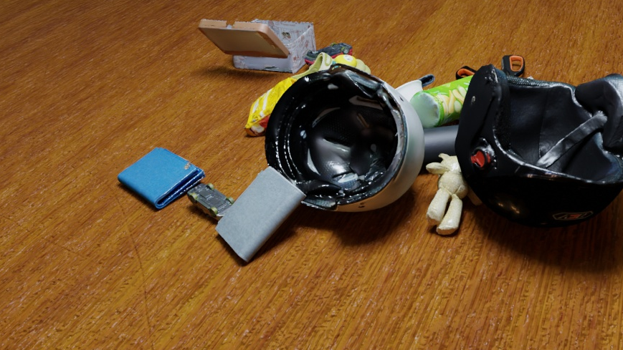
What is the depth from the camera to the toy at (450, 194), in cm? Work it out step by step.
Opposite edges: (446, 154), (446, 235)
Actual span across the view: about 12.5 cm
Span in pixels = 235 - 154 = 81 px
Focal length: about 660 px
Distance from the camera = focal length * actual span / span in pixels = 660 * 12.5 / 81 = 101.9 cm
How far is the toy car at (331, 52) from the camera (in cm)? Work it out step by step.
Opposite edges: (304, 58), (351, 46)
Actual span across the view: about 11.2 cm
Span in pixels = sqrt((351 - 304)^2 + (58 - 46)^2) = 49 px
Distance from the camera = focal length * actual span / span in pixels = 660 * 11.2 / 49 = 150.9 cm
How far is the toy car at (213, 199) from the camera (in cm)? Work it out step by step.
Opposite edges: (188, 190), (223, 215)
Actual span across the view: about 7.0 cm
Span in pixels = sqrt((223 - 188)^2 + (215 - 190)^2) = 43 px
Distance from the camera = focal length * actual span / span in pixels = 660 * 7.0 / 43 = 107.4 cm
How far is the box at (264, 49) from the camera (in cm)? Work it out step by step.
Opposite edges: (198, 27), (314, 33)
Actual span across the view: about 26.8 cm
Span in pixels = sqrt((314 - 198)^2 + (33 - 27)^2) = 116 px
Distance from the camera = focal length * actual span / span in pixels = 660 * 26.8 / 116 = 152.5 cm
